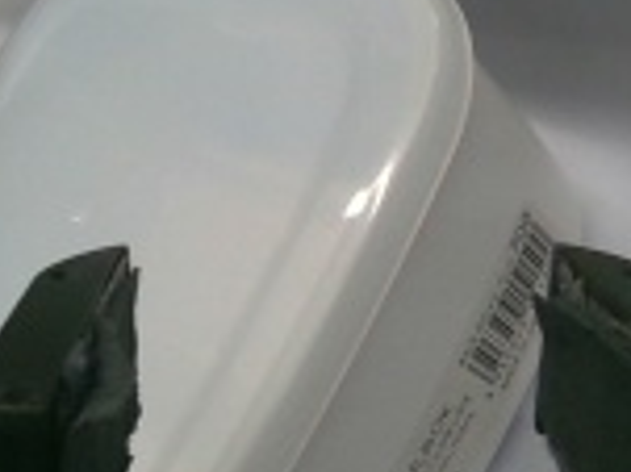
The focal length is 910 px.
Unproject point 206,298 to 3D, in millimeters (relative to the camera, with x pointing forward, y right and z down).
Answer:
(133, -16, 9)

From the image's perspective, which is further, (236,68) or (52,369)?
(236,68)

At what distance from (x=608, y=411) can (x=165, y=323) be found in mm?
71

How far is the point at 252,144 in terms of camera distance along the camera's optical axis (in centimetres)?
14.0

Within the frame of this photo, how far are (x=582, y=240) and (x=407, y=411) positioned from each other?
0.188ft

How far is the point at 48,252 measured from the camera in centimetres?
16.2

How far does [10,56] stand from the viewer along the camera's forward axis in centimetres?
20.3

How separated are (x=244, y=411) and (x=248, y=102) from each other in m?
0.05

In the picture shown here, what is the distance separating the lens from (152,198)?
0.15 m

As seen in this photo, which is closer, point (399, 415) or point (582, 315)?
point (582, 315)

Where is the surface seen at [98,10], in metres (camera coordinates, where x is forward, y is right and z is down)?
(0.185, -0.045, -0.046)

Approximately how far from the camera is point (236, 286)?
13.0 centimetres

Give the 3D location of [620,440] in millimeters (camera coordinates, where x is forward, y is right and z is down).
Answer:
(84, 28, 19)

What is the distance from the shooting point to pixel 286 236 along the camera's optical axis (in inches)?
5.05

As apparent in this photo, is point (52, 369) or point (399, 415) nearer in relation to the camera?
point (52, 369)

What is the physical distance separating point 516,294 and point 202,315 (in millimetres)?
52

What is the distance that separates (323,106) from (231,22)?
32 millimetres

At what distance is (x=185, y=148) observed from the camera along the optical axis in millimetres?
150

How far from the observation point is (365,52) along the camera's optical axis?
13.4 centimetres

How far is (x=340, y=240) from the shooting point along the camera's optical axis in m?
0.12

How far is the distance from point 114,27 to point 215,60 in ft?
0.12
